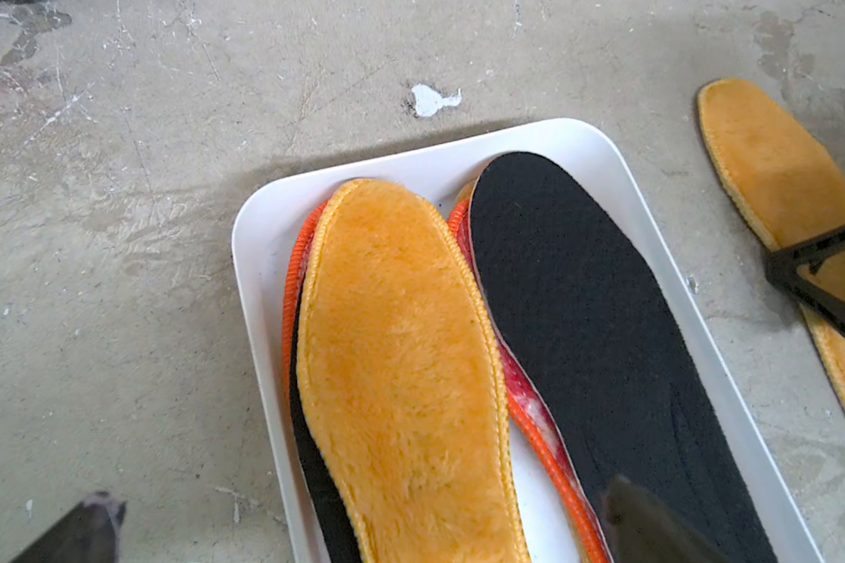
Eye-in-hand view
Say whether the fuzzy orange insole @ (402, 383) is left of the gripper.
no
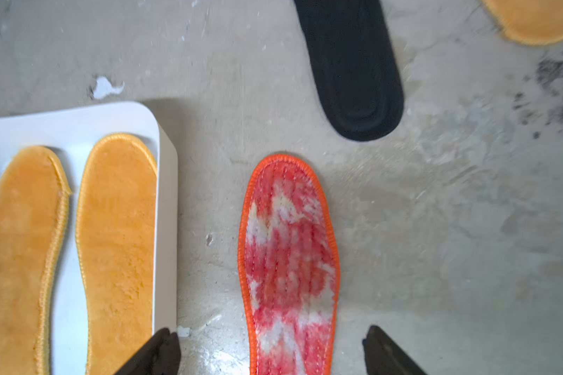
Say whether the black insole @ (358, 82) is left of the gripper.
no
